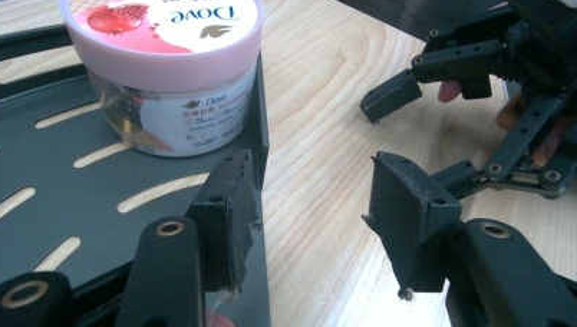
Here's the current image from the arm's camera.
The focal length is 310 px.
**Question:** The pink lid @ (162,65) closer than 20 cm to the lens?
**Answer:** Yes.

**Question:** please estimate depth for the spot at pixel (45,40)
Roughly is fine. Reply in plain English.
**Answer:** 18 cm from the camera.

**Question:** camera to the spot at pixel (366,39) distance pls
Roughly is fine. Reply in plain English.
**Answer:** I'd say 32 cm.

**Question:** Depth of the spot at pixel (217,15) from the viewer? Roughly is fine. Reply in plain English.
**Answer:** The camera is 16 cm from the spot at pixel (217,15).

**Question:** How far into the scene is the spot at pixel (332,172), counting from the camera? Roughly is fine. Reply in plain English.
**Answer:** I'd estimate 20 cm.

